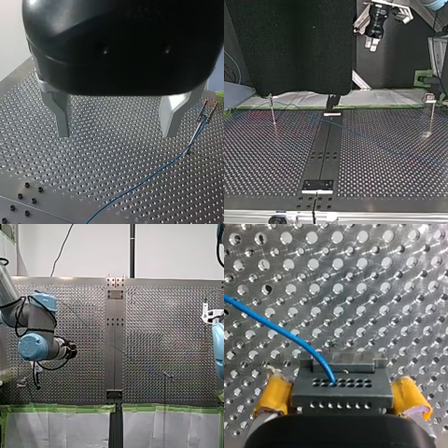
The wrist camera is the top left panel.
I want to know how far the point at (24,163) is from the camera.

62.8 cm.

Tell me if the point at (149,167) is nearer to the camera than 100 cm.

Yes.

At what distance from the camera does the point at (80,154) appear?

69.0 cm.

